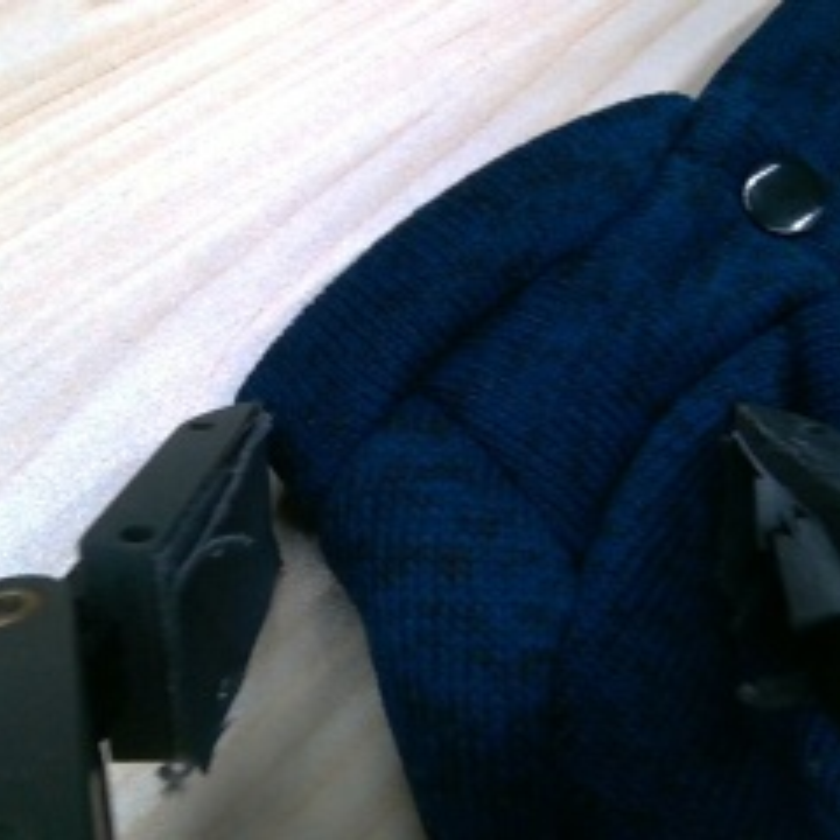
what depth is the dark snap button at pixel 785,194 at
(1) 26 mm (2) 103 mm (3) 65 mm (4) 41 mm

2

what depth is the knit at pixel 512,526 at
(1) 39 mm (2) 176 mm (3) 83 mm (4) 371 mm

3

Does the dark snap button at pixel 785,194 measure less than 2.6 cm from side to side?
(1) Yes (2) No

1

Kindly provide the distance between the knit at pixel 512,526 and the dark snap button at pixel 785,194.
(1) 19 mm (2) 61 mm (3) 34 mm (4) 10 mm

2

